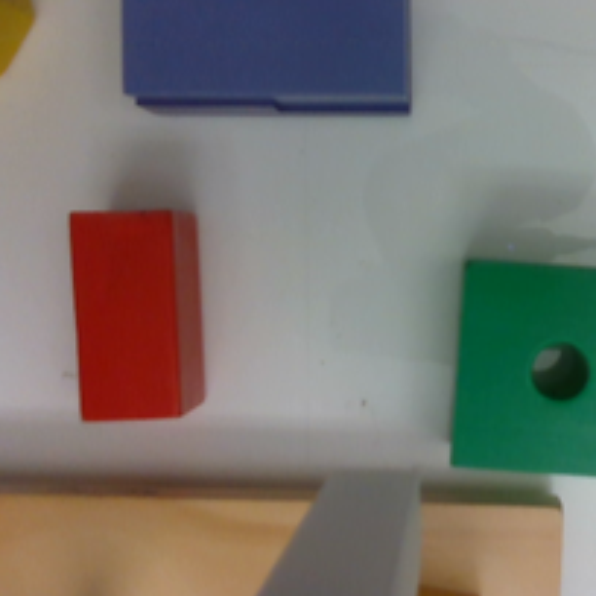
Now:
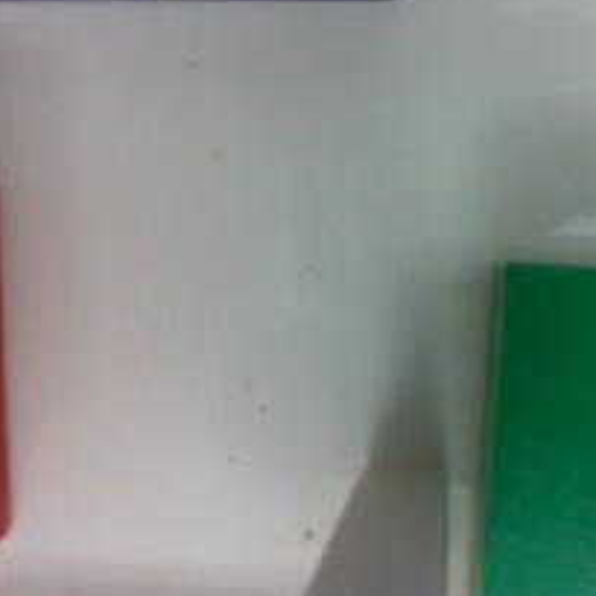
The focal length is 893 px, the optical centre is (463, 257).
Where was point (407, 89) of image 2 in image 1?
[417, 163]
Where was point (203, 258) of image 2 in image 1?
[307, 254]
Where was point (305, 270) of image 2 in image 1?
[361, 261]
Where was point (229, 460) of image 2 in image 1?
[321, 362]
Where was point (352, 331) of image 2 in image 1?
[386, 294]
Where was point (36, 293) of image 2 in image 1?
[218, 273]
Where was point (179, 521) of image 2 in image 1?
[295, 394]
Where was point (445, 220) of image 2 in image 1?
[437, 234]
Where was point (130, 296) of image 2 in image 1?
[268, 274]
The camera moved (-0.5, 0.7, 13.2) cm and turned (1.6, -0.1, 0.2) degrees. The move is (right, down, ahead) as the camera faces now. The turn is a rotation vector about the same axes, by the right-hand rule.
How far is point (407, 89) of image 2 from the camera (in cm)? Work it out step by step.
In image 1: (417, 163)
Lens distortion: small
Corrected for the turn = (417, 163) rotated by (-1.6, 0.1, -0.2) degrees = (418, 188)
Shift in y = 188 − 89 = 99 px
Pixels from centre = 188 − 257 = -69 px
Depth = (focal length × move down − pixels from centre × move ahead) / shift = (893 × 0.7 − (-69) × 13.2) / 99 = (625.1 − (-910.8)) / 99 = 1535.9 / 99 = 15.5 cm
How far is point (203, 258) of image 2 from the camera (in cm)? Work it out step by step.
In image 1: (307, 254)
Lens distortion: small
Corrected for the turn = (307, 254) rotated by (-1.6, 0.1, -0.2) degrees = (309, 279)
Shift in x = 309 − 203 = 106 px
Pixels from centre = 309 − 463 = -154 px
Depth = (focal length × move right − pixels from centre × move ahead) / shift = (893 × (-0.5) − (-154) × 13.2) / 106 = (-446.5 − (-2032.8)) / 106 = 1586.3 / 106 = 15.0 cm
